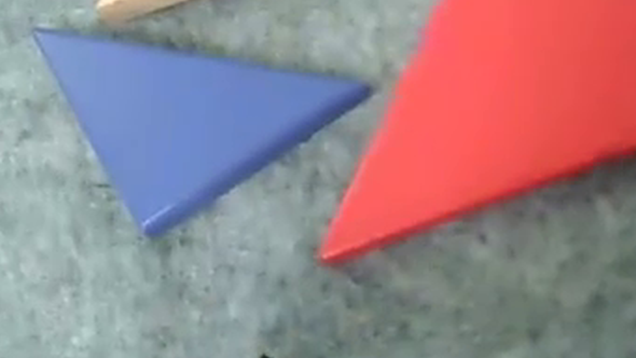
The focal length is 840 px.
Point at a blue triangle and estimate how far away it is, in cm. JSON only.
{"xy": [181, 114], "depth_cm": 15.8}
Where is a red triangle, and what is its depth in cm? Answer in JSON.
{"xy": [582, 51], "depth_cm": 13.7}
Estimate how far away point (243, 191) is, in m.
0.16
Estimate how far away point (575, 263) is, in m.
0.14
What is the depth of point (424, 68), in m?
0.14
